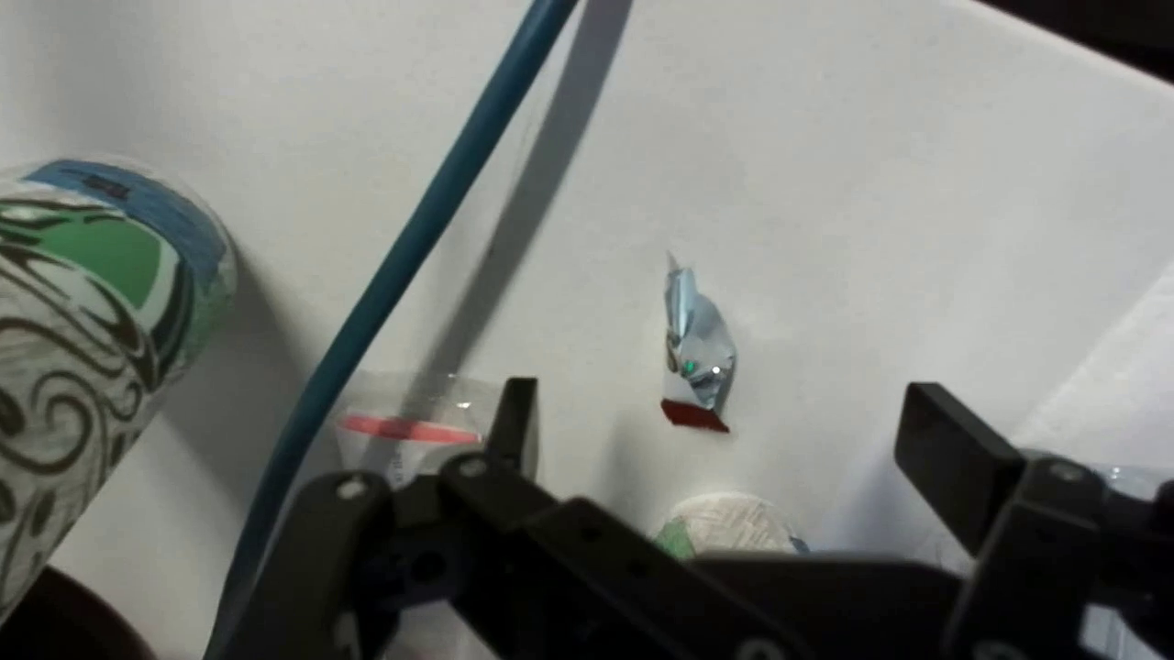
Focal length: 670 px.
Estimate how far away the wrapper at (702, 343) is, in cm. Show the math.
True size: about 2.1 cm
Edge pixels: (665, 342), (733, 344)
Apparent size = sqrt((733 - 665)^2 + (344 - 342)^2) = 68 px
Depth = focal length * true size / apparent size = 670 * 2.1 / 68 = 20.7 cm
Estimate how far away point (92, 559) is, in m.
0.257
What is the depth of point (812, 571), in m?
0.093
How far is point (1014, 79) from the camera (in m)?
0.163
